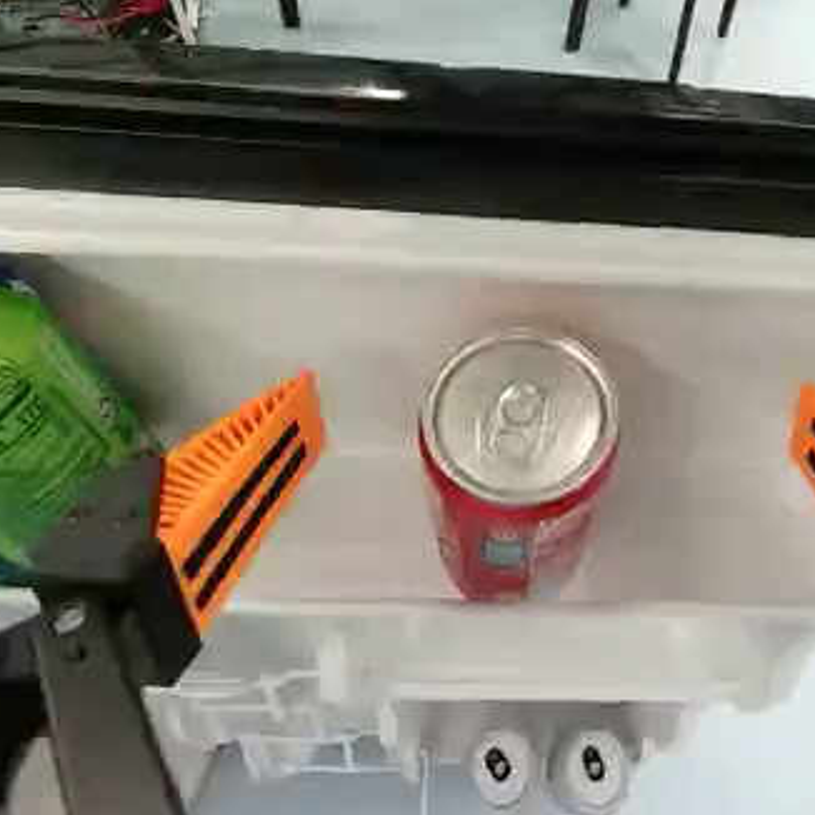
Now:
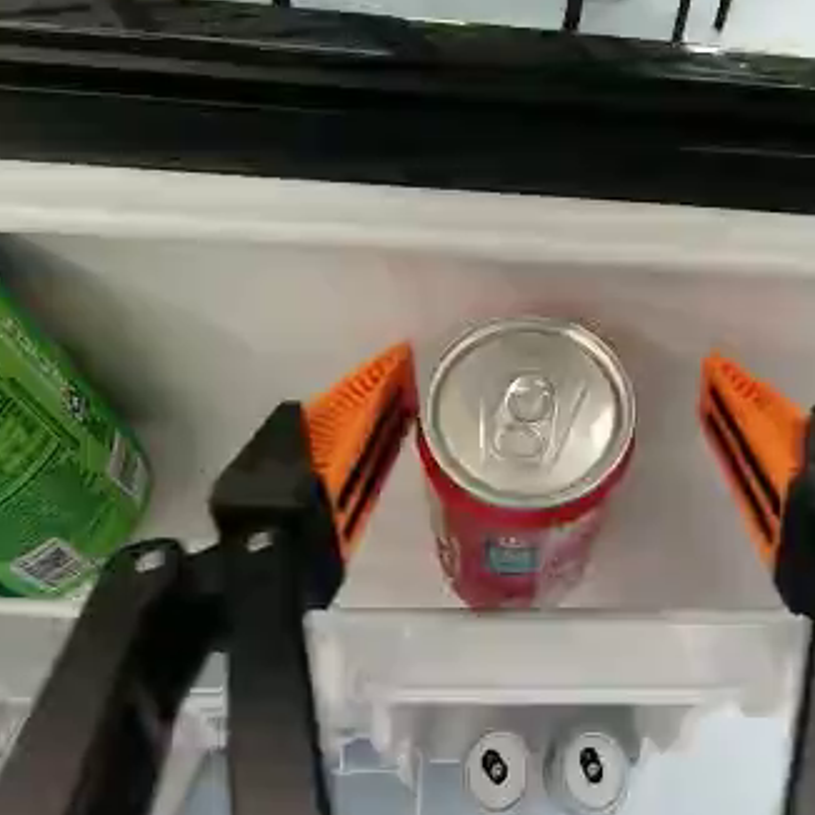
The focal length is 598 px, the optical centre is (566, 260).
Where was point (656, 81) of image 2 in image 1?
[631, 117]
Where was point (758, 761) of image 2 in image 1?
[760, 763]
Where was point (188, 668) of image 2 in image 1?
on the gripper
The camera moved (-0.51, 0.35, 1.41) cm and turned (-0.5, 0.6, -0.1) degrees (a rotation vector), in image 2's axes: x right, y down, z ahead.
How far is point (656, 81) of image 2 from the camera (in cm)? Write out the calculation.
Match in image 1: (631, 117)
Lens distortion: small
Without the rotation = (631, 117) rotated by (0.5, -0.6, 0.1) degrees = (625, 112)
Disparity in x = 625 - 656 = -31 px
Pixels from centre = 625 - 566 = 59 px
Depth = (focal length * move right - pixels from centre * move ahead) / disparity = (598 * (-0.51) - 59 * 1.41) / (-31) = (-304.98 - 83.19) / (-31) = -388.17 / (-31) = 12.5 cm
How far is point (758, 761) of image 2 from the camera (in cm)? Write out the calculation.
Match in image 1: (760, 763)
Lens distortion: small
Without the rotation = (760, 763) rotated by (0.5, -0.6, 0.1) degrees = (751, 753)
Disparity in y = 753 - 761 = -8 px, too small to triangulate
Depth by eye ≈ 67.3 cm
